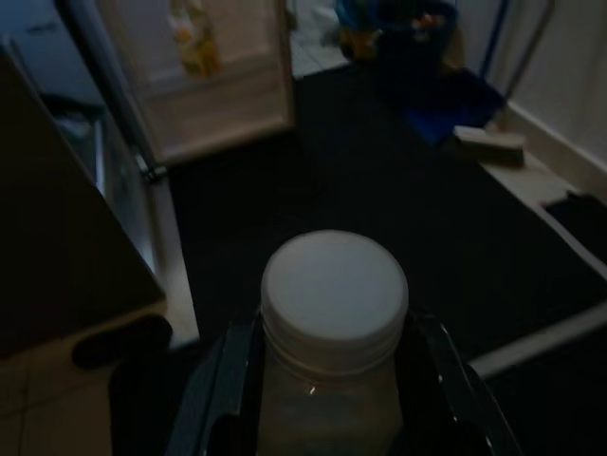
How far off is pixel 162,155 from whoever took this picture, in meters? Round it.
1.28 meters

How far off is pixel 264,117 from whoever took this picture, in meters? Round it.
1.35 meters

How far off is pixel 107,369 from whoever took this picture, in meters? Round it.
0.90 meters

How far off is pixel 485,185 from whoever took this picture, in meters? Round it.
1.23 meters

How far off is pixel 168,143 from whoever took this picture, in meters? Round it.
1.27 meters

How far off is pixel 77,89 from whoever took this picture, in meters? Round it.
1.02 meters

